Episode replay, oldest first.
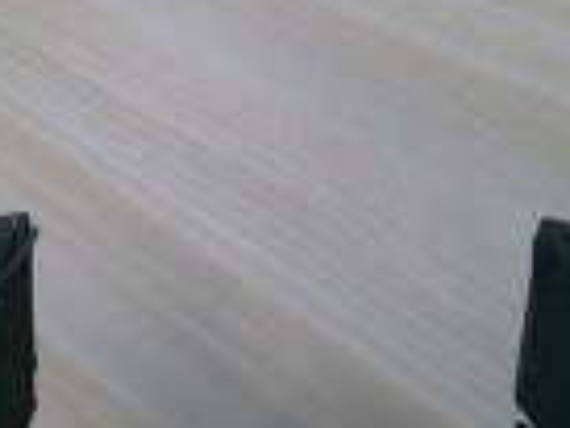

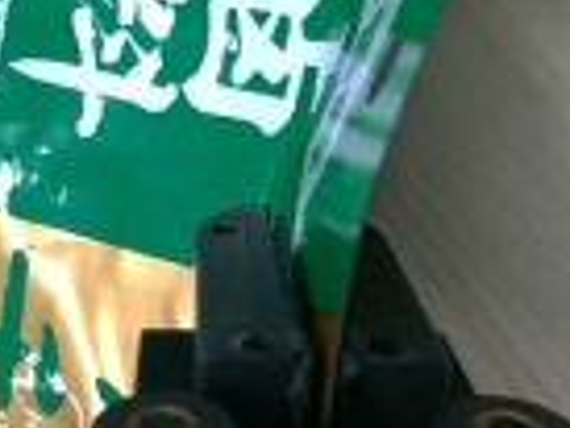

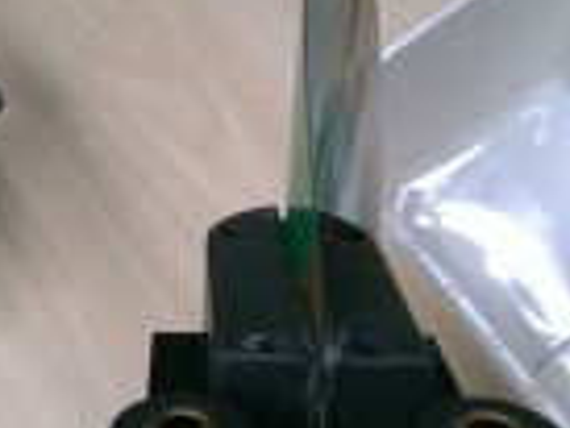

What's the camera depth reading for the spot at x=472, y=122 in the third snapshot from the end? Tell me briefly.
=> Depth: 0.158 metres.
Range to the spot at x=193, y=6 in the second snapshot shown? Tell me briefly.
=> Roughly 0.127 metres.
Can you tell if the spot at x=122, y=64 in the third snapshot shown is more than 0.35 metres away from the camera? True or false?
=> True
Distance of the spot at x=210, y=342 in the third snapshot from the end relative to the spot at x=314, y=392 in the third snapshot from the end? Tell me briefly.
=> Roughly 0.019 metres in a straight line.
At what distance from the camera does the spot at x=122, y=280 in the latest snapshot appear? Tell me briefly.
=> Depth: 0.408 metres.
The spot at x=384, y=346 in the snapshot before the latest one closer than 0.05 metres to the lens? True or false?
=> False
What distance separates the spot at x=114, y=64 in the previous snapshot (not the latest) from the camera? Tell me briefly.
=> About 0.130 metres from the camera.
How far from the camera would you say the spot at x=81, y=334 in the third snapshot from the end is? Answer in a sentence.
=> I'd estimate 0.149 metres.
